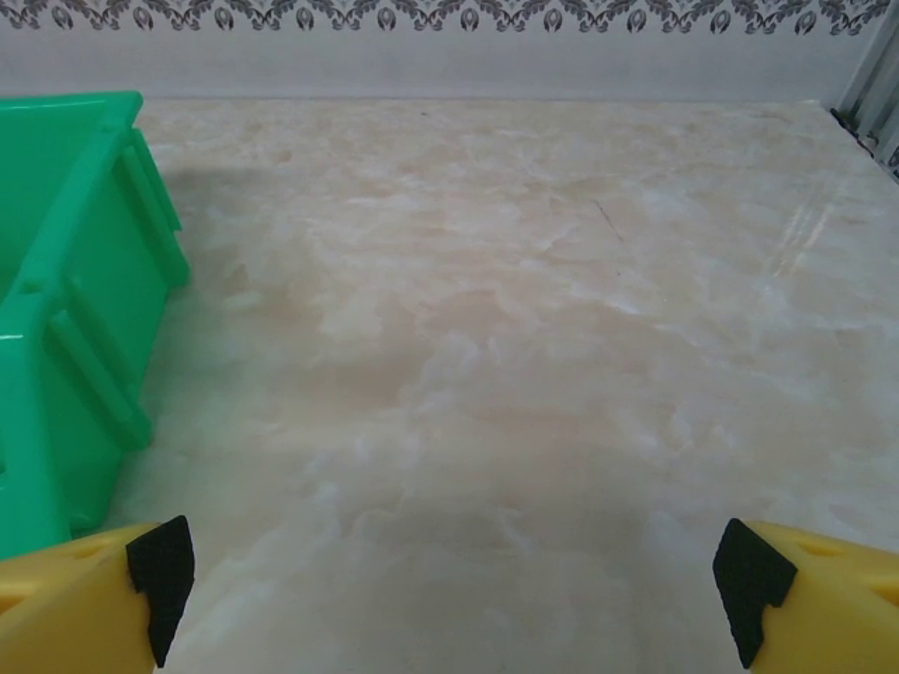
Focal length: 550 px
To center the green bin seen at (92, 260) on the tool axis, the gripper moves 11.6 cm left and 1.9 cm up.
